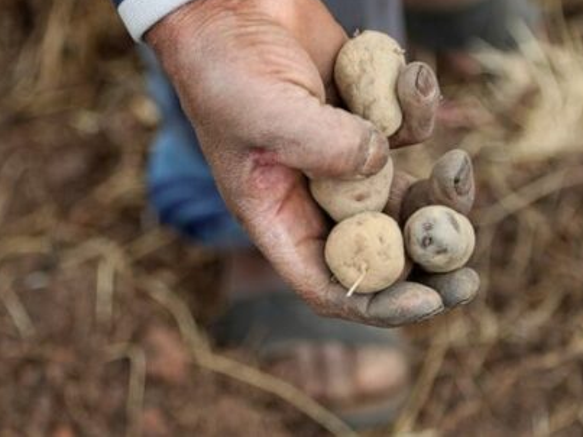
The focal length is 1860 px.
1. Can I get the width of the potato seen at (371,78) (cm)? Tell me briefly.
Looks like 3.0 cm.
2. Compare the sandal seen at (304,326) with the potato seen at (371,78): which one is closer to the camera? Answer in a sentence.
The potato is closer to the camera.
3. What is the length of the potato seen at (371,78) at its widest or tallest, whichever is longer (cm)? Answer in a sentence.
I make the potato seen at (371,78) about 5.0 cm.
